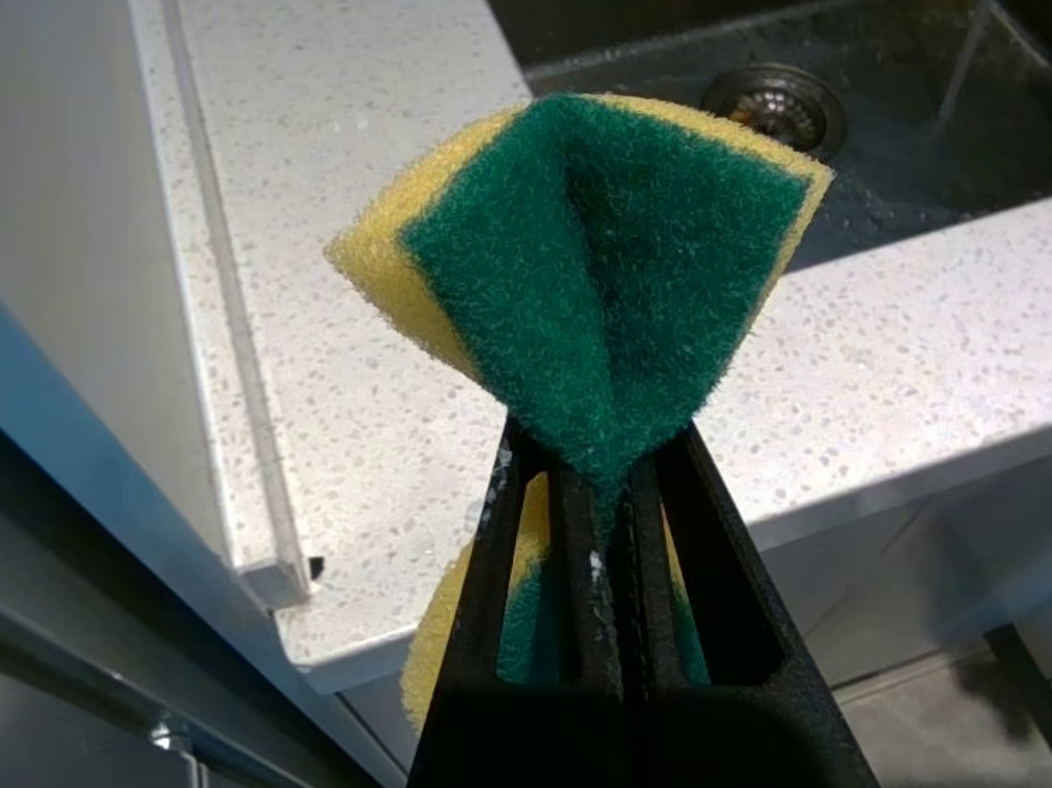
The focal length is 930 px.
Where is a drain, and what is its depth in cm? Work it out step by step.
Position in the image: (774, 98)
Opposite edges: (719, 75), (845, 129)
Apparent size = √((845 − 719)² + (129 − 75)²) = 137 px
Real size ≈ 11.4 cm
Depth = focal length × real size ÷ apparent size = 930 × 11.4 ÷ 137 = 77.4 cm
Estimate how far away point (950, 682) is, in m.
1.110
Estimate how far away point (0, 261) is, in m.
0.169
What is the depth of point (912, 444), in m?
0.351
